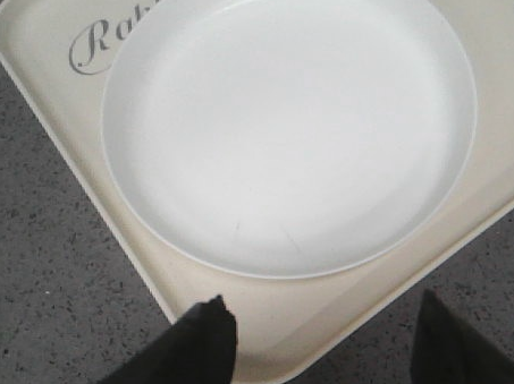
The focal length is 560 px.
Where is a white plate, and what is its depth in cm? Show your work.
Location: (291, 108)
Edges: (102, 123), (473, 123)
Apparent size = 473 - 102 = 371 px
True size: about 18.2 cm
Distance = focal length * true size / apparent size = 560 * 18.2 / 371 = 27.5 cm
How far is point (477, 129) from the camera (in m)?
0.287
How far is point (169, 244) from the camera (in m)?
0.249
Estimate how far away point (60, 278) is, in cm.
26.8
